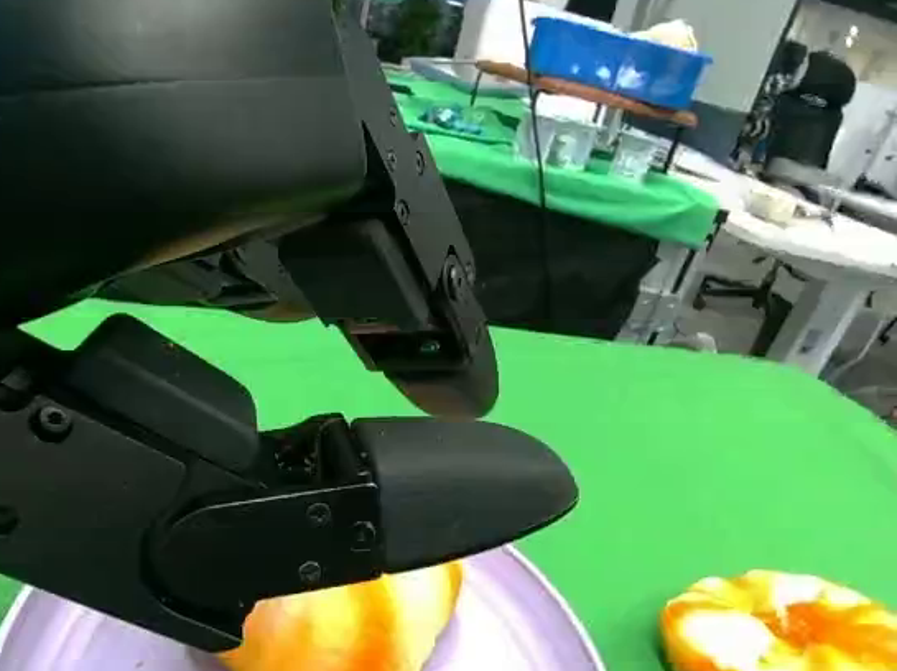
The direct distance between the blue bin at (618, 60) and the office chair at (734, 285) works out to 257 cm.
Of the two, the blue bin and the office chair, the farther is the office chair.
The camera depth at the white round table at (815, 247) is 94 cm.
